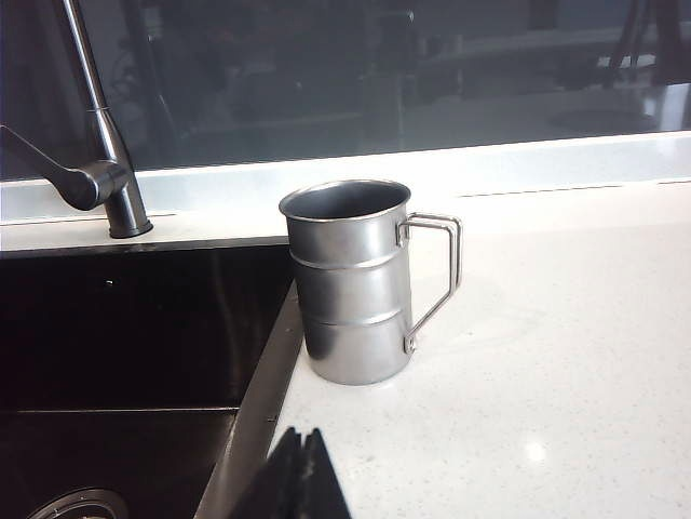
* **the pale countertop at pixel (561, 357) z distance from camera (centimeters):** 30.1
* **nearer to lens (pixel (665, 465) / pixel (220, 382)):** pixel (665, 465)
* **pixel (491, 42) camera range (centimeters):** 54.9
